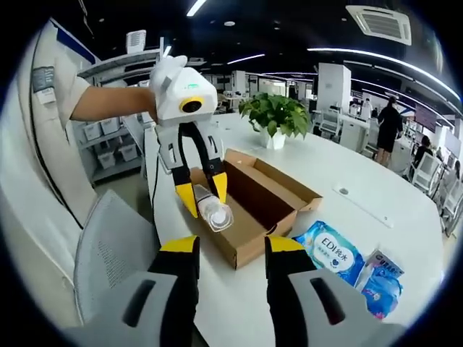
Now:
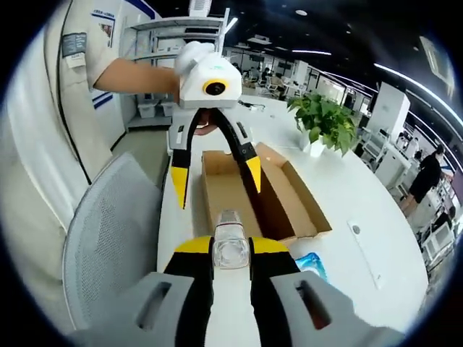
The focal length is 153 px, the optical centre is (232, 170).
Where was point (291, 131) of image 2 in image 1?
[250, 135]
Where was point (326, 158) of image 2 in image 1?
[290, 146]
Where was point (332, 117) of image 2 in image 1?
[283, 108]
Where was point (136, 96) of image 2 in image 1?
[93, 147]
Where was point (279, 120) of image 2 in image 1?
[235, 130]
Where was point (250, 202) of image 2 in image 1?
[239, 203]
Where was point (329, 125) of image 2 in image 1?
[283, 115]
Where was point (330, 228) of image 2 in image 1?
[320, 196]
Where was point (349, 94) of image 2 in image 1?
[290, 86]
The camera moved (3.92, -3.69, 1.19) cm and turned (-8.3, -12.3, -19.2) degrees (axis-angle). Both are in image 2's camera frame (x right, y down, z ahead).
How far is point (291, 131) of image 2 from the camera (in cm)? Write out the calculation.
Match in image 1: (250, 135)
Lens distortion: too large to triangulate
Estimated depth ≈ 90.3 cm
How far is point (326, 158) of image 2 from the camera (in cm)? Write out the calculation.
Match in image 1: (290, 146)
Lens distortion: too large to triangulate
Estimated depth ≈ 70.4 cm
